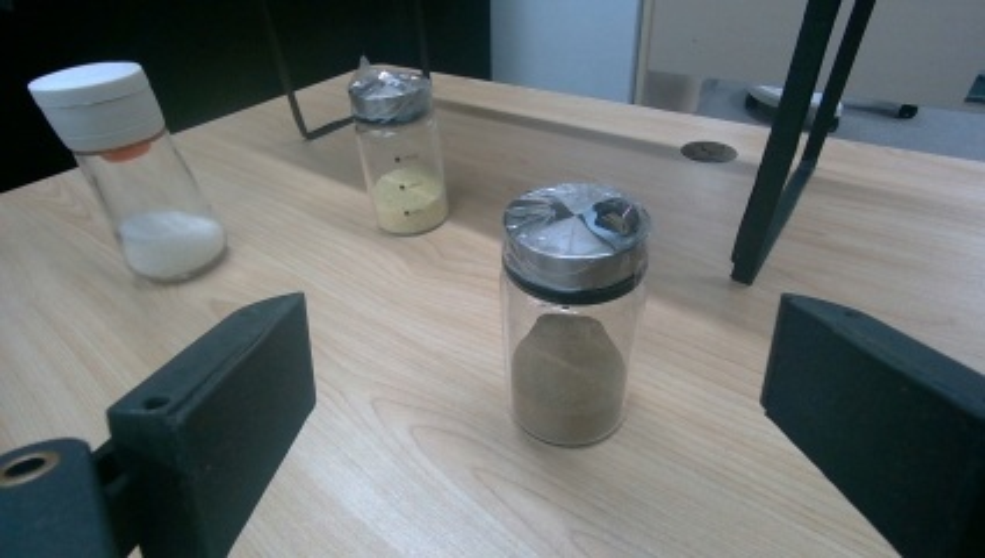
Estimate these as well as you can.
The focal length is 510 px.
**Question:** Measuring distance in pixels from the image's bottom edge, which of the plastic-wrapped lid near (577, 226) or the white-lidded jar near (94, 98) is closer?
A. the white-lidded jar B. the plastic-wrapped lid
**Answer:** B. the plastic-wrapped lid

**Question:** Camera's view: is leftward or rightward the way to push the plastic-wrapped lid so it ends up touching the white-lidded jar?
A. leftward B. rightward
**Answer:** A. leftward

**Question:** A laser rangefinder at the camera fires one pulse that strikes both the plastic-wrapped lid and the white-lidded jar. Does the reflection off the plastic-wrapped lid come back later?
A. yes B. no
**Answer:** B. no

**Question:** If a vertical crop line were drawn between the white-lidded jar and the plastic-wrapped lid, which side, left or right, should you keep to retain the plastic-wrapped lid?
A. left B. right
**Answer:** B. right

